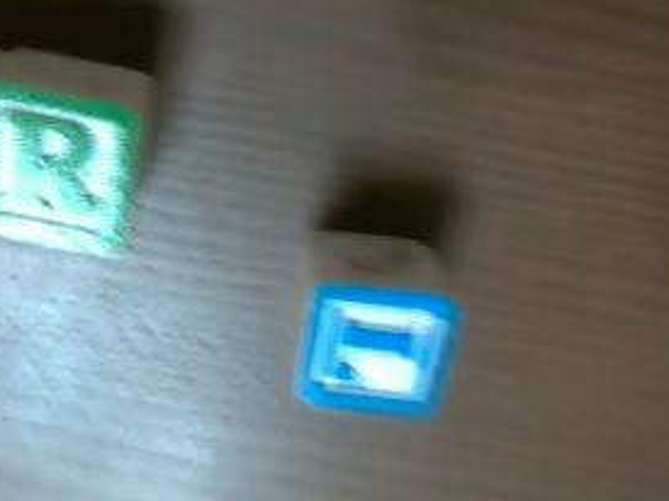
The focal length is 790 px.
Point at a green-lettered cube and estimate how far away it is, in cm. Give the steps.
Location: (62, 117)
Edge pixels: (37, 242), (70, 60)
Size in the image = √((70 - 37)² + (242 - 60)²) = 185 px
True size ≈ 3.7 cm
Distance = focal length × true size / size in the image = 790 × 3.7 / 185 = 15.8 cm
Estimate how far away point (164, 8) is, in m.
0.163
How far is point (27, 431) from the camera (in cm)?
21.7
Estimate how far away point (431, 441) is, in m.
0.222
